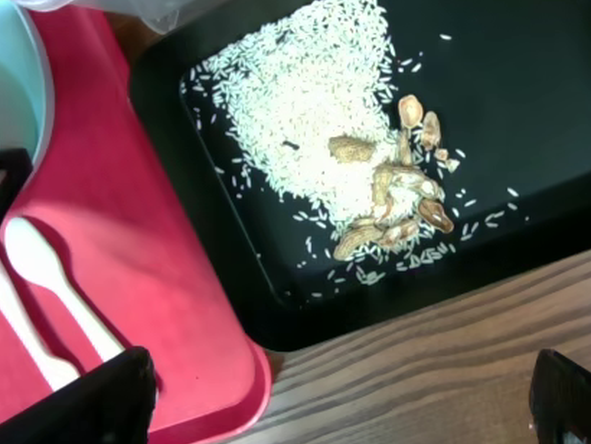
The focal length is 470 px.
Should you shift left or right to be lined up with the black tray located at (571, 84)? Confirmed: right.
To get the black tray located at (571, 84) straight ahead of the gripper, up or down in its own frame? For pointing at the black tray located at (571, 84), the required vertical shift in the end effector's frame is up.
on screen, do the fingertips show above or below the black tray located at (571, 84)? In the image, the fingertips are below the black tray located at (571, 84).
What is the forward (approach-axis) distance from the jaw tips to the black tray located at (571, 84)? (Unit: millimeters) 186 mm.
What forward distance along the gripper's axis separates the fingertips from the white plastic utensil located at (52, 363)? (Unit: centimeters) The white plastic utensil located at (52, 363) is 17.7 cm ahead.
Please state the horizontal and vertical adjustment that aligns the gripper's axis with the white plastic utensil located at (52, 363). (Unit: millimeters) Aligning the claw with the white plastic utensil located at (52, 363) in the gripper's own frame takes 206 mm left and 171 mm down.
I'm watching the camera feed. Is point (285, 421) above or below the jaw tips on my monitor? In the frame, point (285, 421) is below the jaw tips.
